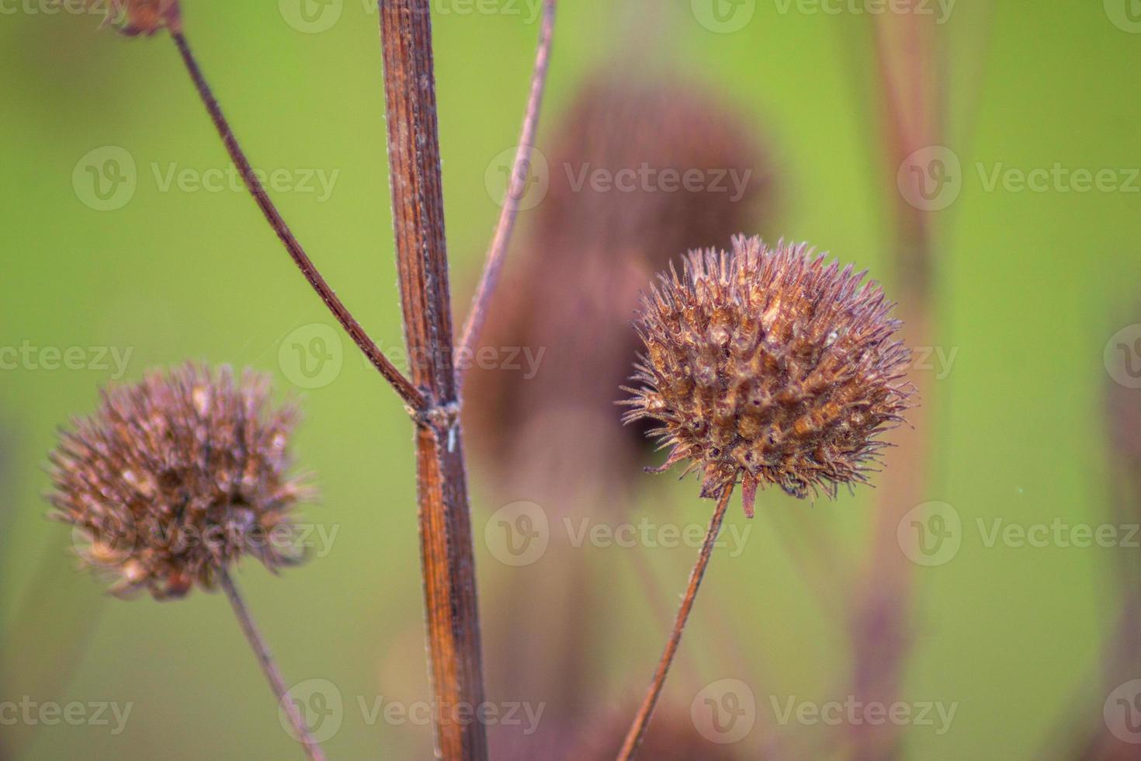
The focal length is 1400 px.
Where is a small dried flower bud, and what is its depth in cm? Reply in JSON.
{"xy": [770, 369], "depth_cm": 7.7}
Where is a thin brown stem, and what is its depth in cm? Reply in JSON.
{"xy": [288, 238], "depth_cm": 7.7}
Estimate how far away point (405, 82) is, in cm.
7.7
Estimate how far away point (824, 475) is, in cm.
7.8
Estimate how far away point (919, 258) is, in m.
0.102
